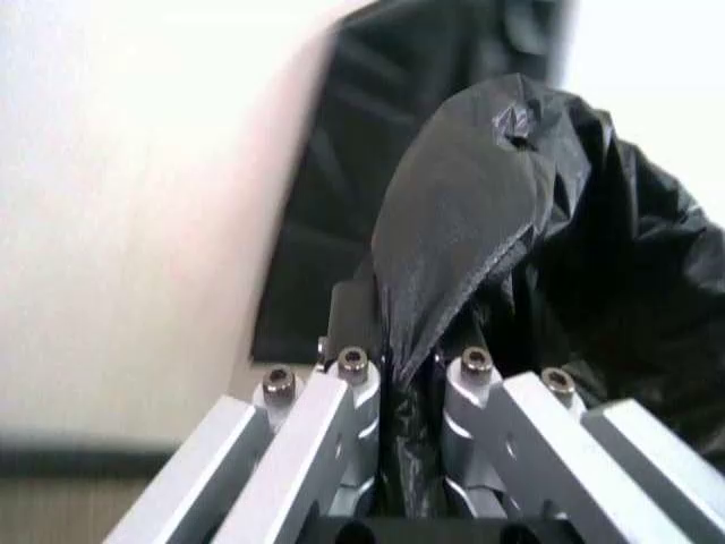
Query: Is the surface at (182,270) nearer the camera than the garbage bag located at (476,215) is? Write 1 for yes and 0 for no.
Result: 0
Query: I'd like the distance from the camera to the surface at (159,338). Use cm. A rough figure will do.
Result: 36
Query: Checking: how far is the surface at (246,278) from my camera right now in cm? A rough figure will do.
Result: 37
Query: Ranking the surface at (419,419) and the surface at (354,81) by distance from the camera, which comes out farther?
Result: surface at (354,81)
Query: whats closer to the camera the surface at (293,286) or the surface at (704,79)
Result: surface at (293,286)
